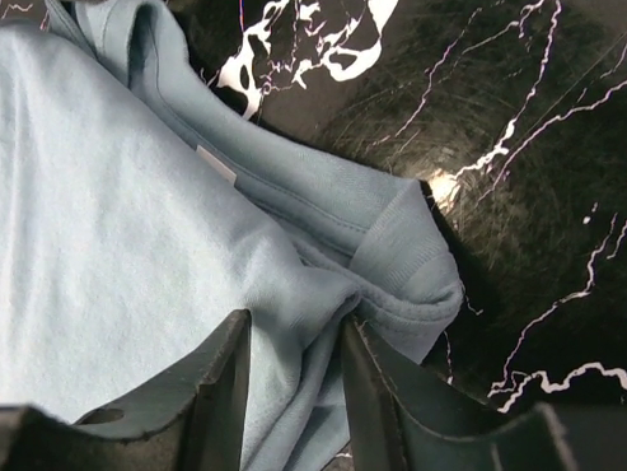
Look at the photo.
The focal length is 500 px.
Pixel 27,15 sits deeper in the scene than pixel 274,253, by 6.1 inches.
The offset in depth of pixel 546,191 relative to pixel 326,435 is -1.2 inches.
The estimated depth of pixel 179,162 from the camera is 7.2 inches.
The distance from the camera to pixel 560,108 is 5.2 inches.
